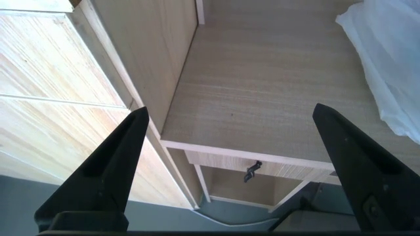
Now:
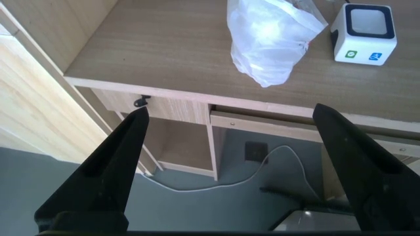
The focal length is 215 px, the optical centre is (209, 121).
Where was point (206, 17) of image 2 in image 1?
[311, 55]
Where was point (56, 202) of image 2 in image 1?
on the gripper
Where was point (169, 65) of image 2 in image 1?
[292, 123]
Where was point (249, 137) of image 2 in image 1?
hidden
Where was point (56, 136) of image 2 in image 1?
hidden
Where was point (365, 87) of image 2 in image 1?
out of view
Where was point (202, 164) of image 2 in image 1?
[259, 199]
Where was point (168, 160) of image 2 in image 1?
[220, 195]
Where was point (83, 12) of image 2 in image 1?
[175, 54]
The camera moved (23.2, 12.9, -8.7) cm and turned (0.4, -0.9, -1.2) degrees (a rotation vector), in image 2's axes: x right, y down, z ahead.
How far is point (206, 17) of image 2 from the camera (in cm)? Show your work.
In image 1: (311, 55)
Lens distortion: small
Without the rotation = (311, 55) rotated by (-0.4, 0.9, 1.2) degrees = (316, 58)
Shift in x = 316 − 206 = 110 px
Pixels from centre = 316 − 209 = 107 px
Depth = (focal length × move right − pixels from centre × move ahead) / shift = (215 × 23.2 − 107 × (-8.7)) / 110 = (4988 − (-930.9)) / 110 = 5918.9 / 110 = 53.8 cm
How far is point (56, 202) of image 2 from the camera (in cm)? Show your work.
In image 1: it moves with the camera, so can't triangulate
Estimated depth ≈ 7.0 cm
